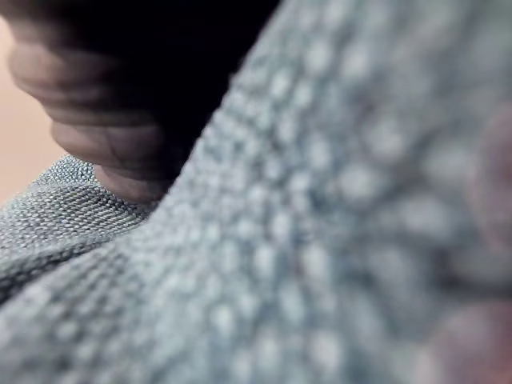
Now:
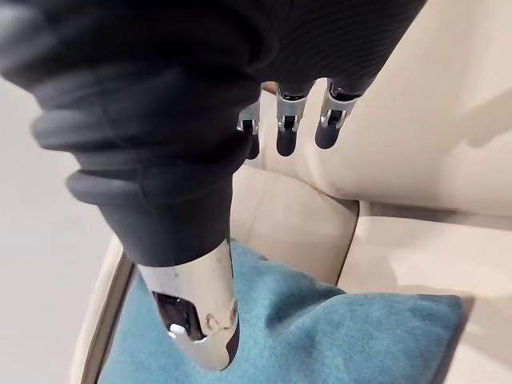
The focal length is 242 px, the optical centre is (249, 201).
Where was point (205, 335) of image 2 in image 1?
moved
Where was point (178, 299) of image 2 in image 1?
moved
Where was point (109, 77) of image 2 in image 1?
on the gripper
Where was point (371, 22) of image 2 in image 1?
moved
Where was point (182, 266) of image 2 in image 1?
moved
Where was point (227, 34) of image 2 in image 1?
on the gripper
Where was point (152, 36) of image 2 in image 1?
on the gripper
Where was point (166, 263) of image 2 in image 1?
moved
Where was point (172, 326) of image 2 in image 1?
moved
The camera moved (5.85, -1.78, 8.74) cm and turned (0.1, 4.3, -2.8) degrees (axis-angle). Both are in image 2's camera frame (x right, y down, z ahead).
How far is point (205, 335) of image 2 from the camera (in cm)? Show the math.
In image 1: it moved, so can't triangulate
Estimated depth ≈ 8.2 cm
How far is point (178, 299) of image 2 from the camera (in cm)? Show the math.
In image 1: it moved, so can't triangulate
Estimated depth ≈ 7.4 cm
